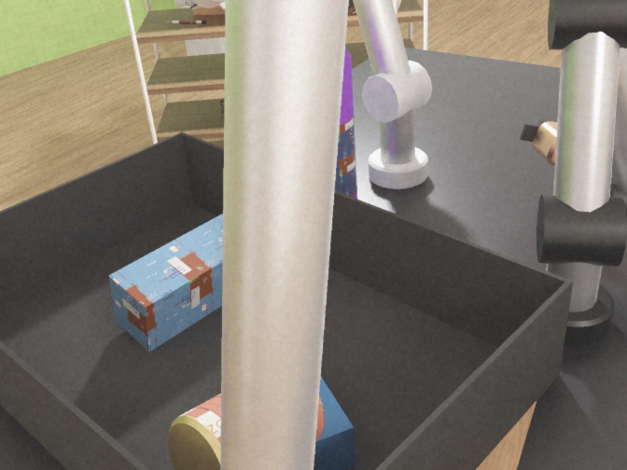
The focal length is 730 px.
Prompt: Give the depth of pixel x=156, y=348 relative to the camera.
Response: about 82.9 cm

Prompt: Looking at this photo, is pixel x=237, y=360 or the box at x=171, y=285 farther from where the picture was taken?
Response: the box at x=171, y=285

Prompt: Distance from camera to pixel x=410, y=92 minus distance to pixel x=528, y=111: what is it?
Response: about -28.4 cm

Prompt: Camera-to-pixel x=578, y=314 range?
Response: about 77.4 cm

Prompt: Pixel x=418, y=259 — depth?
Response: about 81.4 cm

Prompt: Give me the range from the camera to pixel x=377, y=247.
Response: about 85.4 cm

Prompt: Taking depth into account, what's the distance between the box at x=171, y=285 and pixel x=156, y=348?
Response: about 8.0 cm

